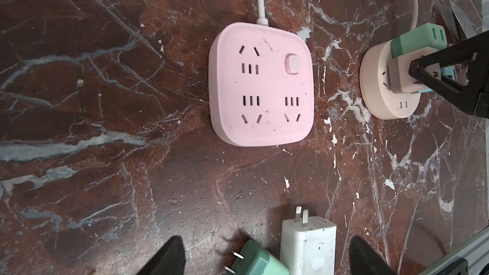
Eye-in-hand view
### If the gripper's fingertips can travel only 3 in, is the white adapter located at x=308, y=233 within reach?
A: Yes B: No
B: No

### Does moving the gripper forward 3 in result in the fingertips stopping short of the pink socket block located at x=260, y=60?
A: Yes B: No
A: Yes

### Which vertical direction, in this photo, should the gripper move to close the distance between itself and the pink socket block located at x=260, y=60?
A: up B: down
A: up

